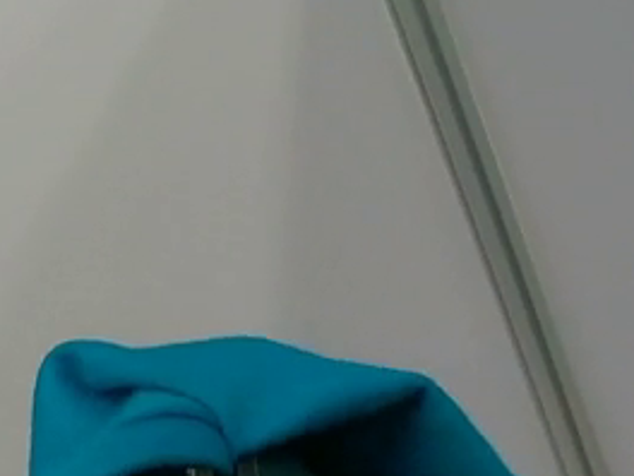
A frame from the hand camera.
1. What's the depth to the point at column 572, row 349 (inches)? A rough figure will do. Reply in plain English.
The depth of the point at column 572, row 349 is 30 in.
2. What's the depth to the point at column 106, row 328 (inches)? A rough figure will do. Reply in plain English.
The depth of the point at column 106, row 328 is 27 in.
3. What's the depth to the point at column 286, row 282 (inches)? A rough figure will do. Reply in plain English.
The depth of the point at column 286, row 282 is 29 in.
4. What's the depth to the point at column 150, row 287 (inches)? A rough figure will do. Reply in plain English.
The depth of the point at column 150, row 287 is 28 in.
